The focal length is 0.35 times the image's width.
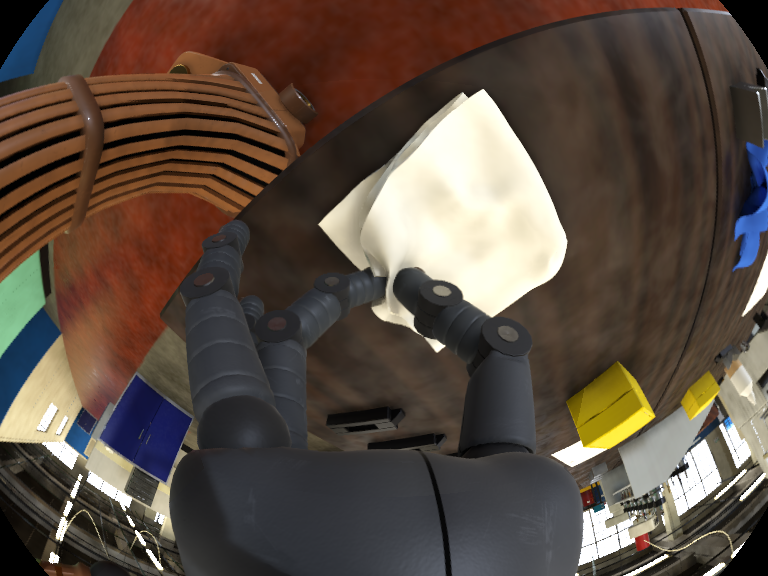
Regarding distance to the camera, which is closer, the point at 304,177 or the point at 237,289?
the point at 237,289

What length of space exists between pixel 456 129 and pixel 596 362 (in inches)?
11.71

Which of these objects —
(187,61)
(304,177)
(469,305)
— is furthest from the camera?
(187,61)

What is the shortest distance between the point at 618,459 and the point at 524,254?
1291mm

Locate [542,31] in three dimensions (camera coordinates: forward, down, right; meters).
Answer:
(0.081, -0.146, 0.090)

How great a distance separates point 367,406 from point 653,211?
1.127ft

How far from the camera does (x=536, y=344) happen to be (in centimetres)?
21.6

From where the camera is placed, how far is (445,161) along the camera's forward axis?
117mm

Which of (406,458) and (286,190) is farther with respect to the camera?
(286,190)

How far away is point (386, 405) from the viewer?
0.904 feet

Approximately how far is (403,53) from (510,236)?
908 mm

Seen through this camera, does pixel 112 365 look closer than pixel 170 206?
No

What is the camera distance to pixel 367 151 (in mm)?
134

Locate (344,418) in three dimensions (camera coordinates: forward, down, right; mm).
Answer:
(282, 151, -46)

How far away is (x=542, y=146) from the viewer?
123 millimetres

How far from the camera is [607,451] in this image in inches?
19.94

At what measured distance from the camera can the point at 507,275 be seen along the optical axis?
16.5cm

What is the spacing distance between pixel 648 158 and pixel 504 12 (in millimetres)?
988

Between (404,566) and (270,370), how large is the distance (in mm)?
66

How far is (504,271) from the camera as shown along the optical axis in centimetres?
16.3

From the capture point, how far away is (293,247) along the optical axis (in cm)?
17.0

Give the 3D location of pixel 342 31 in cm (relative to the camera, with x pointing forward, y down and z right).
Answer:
(59.9, -87.2, -14.1)

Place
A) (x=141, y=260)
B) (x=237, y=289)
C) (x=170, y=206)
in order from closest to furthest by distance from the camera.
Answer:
(x=237, y=289) < (x=170, y=206) < (x=141, y=260)
